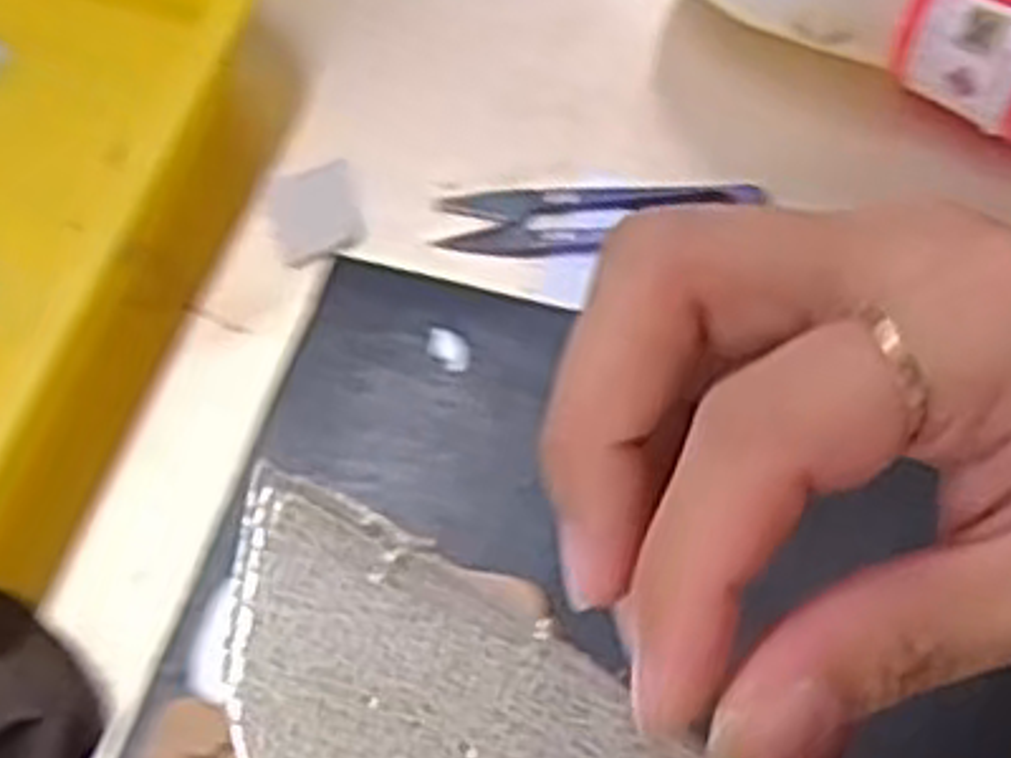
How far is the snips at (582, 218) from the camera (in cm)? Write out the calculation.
Edge pixels: (438, 211), (768, 197)
Actual size ≈ 10.2 cm
Size in the image = √((768 - 438)² + (211 - 197)²) = 330 px
Focal length ≈ 1500 px
Distance = focal length × actual size / size in the image = 1500 × 10.2 / 330 = 46.4 cm
